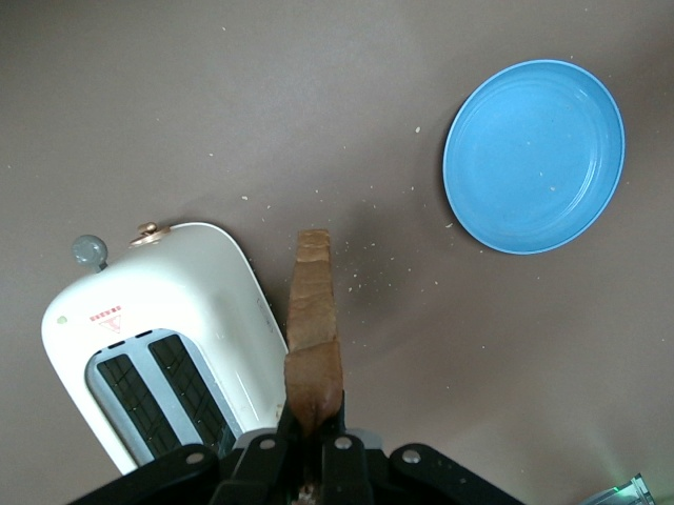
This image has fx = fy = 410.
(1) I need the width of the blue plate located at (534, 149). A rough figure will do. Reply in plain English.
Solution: The breadth of the blue plate located at (534, 149) is about 195 millimetres.
